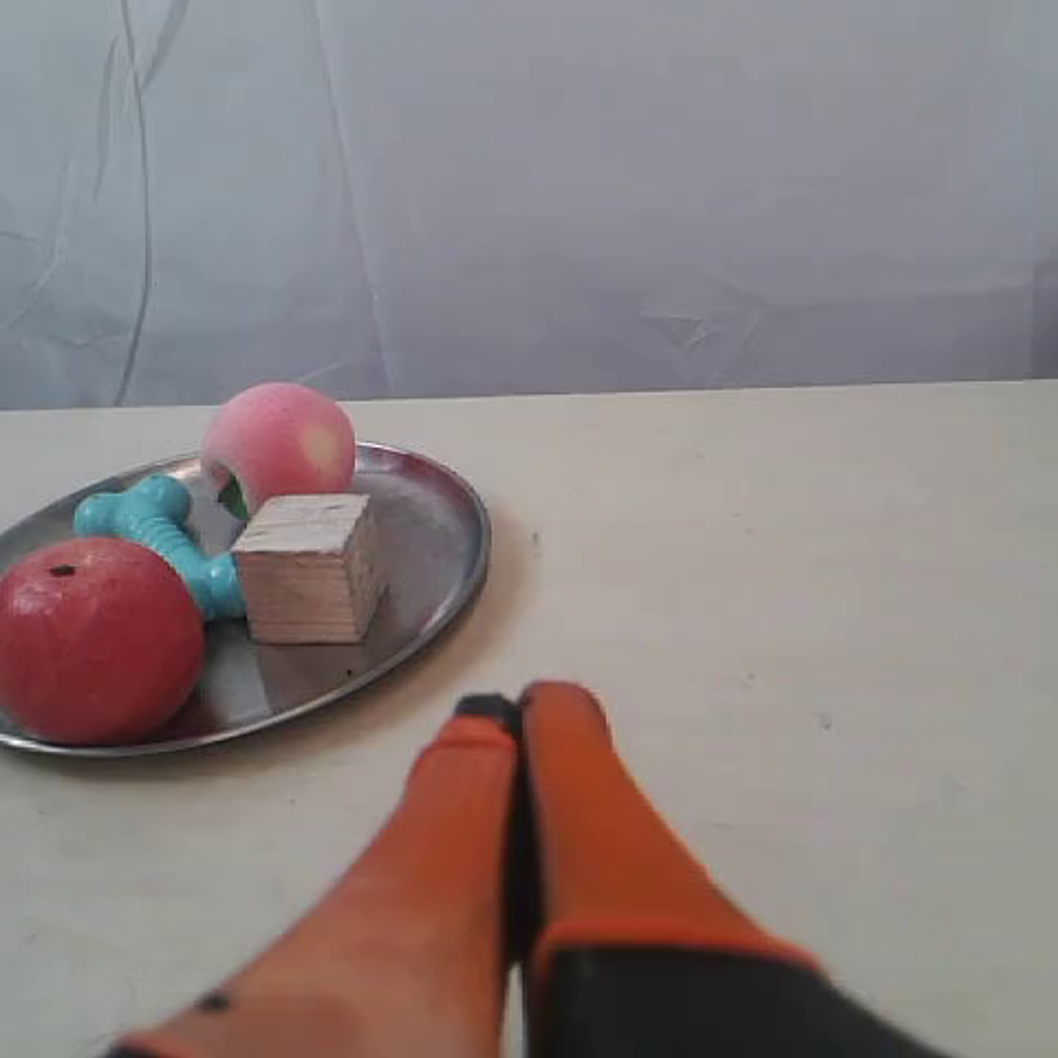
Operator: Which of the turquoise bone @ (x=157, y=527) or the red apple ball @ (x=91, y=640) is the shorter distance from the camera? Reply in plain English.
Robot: When the turquoise bone @ (x=157, y=527) and the red apple ball @ (x=91, y=640) are compared by distance to the camera, the closer is the red apple ball.
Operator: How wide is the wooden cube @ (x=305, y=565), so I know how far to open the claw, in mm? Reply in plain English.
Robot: From the image, the width of the wooden cube @ (x=305, y=565) is estimated at 65 millimetres.
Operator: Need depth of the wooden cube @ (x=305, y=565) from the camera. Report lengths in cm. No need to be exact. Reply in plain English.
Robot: From the lens, the wooden cube @ (x=305, y=565) is about 47 centimetres away.
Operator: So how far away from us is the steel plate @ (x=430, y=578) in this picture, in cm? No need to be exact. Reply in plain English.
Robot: The depth of the steel plate @ (x=430, y=578) is 53 centimetres.
